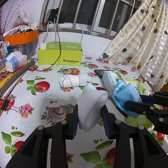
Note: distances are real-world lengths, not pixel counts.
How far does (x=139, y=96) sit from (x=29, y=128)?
0.971 ft

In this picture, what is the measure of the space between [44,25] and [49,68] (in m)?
0.416

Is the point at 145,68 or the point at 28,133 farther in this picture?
the point at 145,68

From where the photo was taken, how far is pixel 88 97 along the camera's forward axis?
0.358 ft

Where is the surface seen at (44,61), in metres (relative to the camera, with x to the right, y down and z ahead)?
(-0.248, -0.140, 0.434)

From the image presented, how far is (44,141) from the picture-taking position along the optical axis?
54 mm

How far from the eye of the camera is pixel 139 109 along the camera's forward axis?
0.356 ft

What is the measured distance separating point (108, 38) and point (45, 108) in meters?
0.635

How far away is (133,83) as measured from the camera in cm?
42.3

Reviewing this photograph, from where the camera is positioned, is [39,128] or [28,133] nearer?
[39,128]

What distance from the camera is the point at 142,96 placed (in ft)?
0.463

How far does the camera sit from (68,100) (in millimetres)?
268

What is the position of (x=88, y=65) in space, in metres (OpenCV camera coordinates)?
(0.029, -0.127, 0.528)

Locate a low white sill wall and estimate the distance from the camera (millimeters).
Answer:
(96, 44), 581 millimeters

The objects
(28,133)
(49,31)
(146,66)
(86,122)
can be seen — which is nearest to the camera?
(86,122)

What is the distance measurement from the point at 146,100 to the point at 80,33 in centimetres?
60.1

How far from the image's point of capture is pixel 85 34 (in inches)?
20.95

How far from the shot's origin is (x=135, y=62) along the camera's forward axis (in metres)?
0.644
